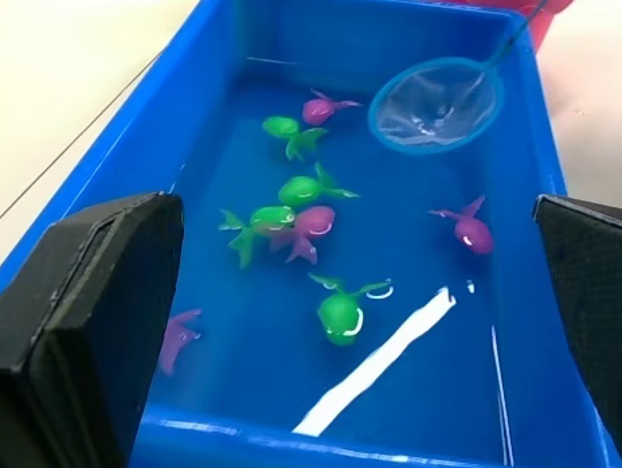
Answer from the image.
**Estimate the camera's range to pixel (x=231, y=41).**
345 mm

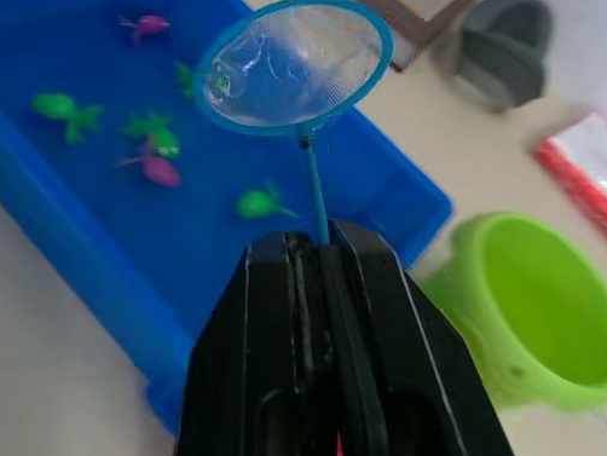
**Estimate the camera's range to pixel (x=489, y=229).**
272 mm

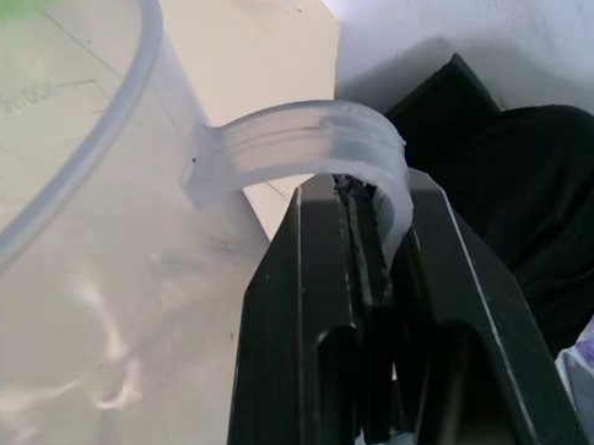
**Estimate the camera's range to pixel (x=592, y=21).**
730 mm

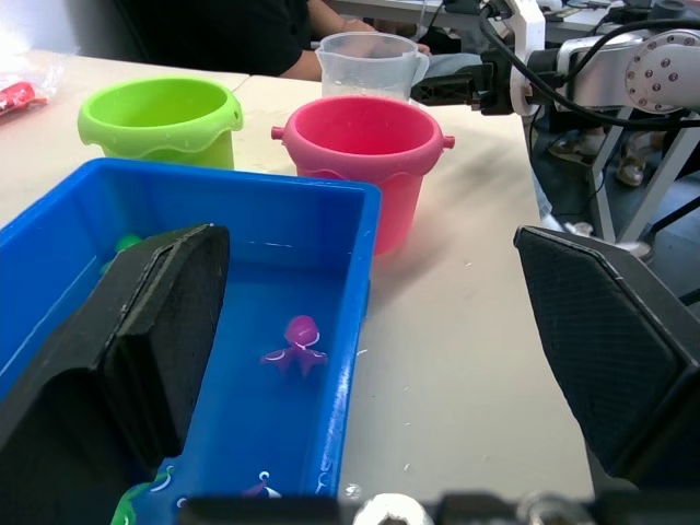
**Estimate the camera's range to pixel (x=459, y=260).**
352 mm

